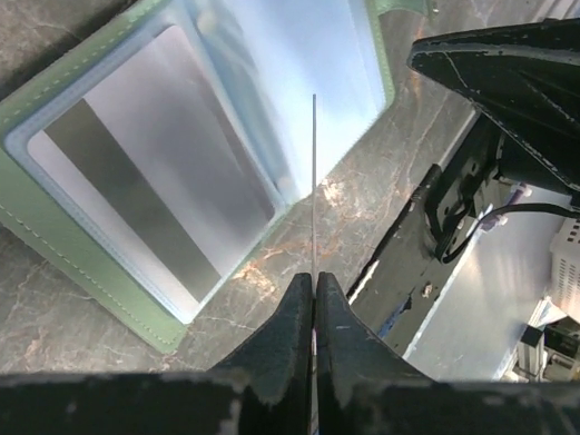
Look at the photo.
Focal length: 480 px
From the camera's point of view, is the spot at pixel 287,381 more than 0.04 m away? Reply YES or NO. YES.
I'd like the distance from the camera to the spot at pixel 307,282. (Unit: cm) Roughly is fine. 13 cm.
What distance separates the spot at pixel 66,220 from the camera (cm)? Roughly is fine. 14 cm.
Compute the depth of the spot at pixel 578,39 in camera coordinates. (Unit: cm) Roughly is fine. 13 cm.
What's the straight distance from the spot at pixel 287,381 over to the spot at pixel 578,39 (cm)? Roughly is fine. 12 cm.
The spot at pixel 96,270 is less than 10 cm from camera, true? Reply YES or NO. NO.
